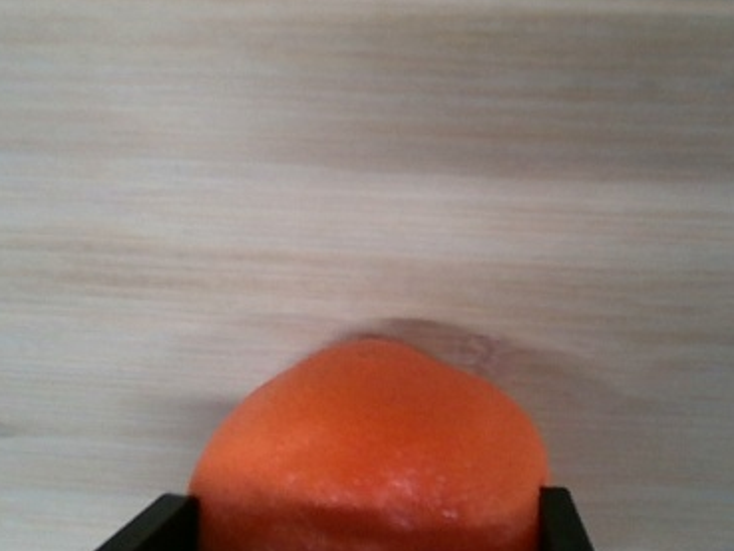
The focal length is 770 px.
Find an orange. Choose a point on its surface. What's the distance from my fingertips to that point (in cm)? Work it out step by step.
Where the fingertips would meet: pixel (361, 544), depth: about 16.4 cm
Orange: pixel (367, 488), depth: about 13.4 cm
Forward = object depth - fingertip depth = 13.4 - 16.4 = -3.0 cm
Right of the fingertips: about 0.3 cm
Down from the fingertips: about -2.1 cm
Distance = sqrt(forward^2 + right^2 + down^2) = sqrt((-3.0)^2 + 0.3^2 + (-2.1)^2) = 3.7 cm
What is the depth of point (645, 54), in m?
0.152
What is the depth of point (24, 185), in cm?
17.2
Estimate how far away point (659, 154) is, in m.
0.158
